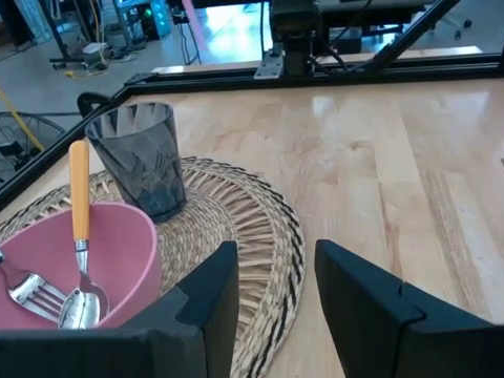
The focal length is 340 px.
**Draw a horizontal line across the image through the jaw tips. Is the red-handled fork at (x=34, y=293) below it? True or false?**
true

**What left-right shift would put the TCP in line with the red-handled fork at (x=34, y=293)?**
left: 187 millimetres

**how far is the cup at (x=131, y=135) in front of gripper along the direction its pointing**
219 millimetres

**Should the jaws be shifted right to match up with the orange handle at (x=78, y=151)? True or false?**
false

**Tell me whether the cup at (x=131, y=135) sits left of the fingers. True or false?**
true

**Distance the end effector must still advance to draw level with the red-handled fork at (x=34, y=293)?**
141 millimetres

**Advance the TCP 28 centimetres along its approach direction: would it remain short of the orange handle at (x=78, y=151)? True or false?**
false

